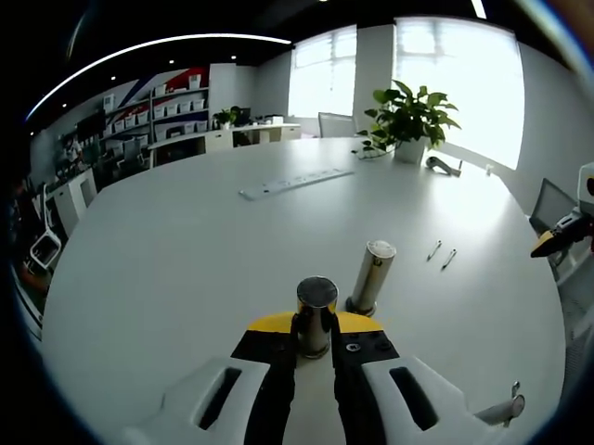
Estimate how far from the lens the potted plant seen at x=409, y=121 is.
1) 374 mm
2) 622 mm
2
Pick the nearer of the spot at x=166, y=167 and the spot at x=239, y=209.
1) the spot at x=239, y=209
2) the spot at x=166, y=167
1
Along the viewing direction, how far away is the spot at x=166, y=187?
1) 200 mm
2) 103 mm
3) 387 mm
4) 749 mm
3
